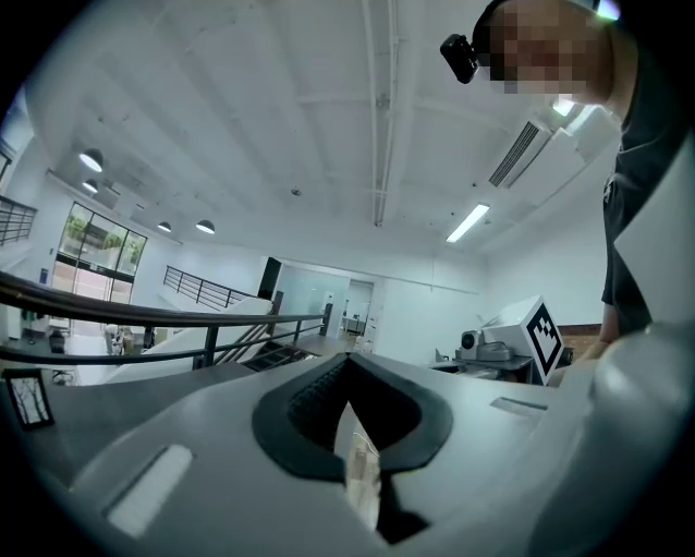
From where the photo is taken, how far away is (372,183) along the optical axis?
283.6cm

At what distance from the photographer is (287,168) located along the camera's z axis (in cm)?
279.2

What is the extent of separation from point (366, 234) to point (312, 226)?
1.428 metres

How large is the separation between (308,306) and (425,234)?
12.236 ft

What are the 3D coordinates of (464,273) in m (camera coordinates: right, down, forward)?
(2.792, -0.118, 3.448)

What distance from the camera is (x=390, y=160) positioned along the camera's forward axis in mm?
2004

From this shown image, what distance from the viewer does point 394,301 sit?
360.2 cm

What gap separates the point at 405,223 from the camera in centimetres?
370.9

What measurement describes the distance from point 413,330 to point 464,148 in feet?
11.295

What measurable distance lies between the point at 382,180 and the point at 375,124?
0.953m

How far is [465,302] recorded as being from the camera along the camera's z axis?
10.967 ft

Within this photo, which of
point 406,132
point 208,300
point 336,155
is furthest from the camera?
point 208,300

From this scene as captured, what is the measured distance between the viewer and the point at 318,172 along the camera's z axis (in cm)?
281.1

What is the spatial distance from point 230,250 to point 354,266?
3.777m

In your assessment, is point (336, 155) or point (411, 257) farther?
point (411, 257)

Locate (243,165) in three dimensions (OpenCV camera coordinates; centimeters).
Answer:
(-218.7, -237.4, 268.2)

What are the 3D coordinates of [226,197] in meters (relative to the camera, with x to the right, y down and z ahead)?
(-3.452, -2.278, 3.746)

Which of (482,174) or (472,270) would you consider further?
(472,270)

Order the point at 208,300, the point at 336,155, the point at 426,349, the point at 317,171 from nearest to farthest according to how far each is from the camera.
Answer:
the point at 336,155 → the point at 317,171 → the point at 426,349 → the point at 208,300

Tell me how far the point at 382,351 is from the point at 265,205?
194.46 inches

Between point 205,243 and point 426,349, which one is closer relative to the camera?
point 426,349

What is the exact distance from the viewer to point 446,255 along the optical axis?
3578 mm

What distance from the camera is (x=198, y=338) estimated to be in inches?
69.85
